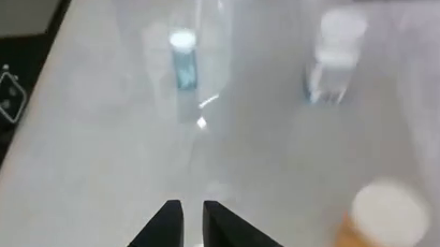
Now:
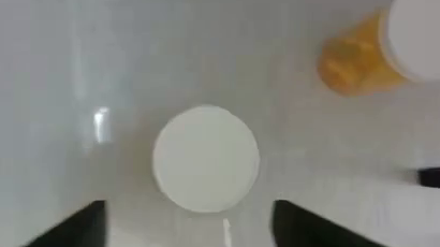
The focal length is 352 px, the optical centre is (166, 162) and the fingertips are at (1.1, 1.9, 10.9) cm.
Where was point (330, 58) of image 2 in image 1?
[343, 235]
